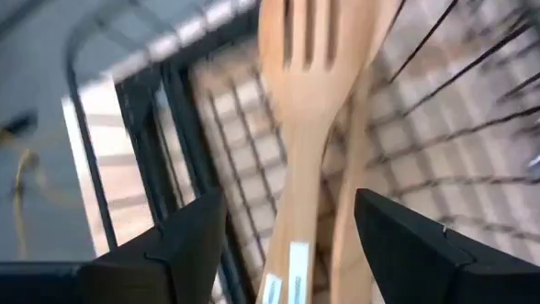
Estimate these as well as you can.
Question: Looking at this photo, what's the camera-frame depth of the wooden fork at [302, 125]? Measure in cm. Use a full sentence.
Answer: Relative to the camera, the wooden fork at [302, 125] sits at a depth of 16.7 centimeters.

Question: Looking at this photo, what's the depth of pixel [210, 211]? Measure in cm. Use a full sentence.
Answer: Relative to the camera, pixel [210, 211] sits at a depth of 8.7 centimeters.

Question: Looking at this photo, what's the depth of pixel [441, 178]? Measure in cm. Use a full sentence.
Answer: Relative to the camera, pixel [441, 178] sits at a depth of 22.1 centimeters.

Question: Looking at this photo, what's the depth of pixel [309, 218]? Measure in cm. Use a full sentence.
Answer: Relative to the camera, pixel [309, 218] sits at a depth of 18.0 centimeters.

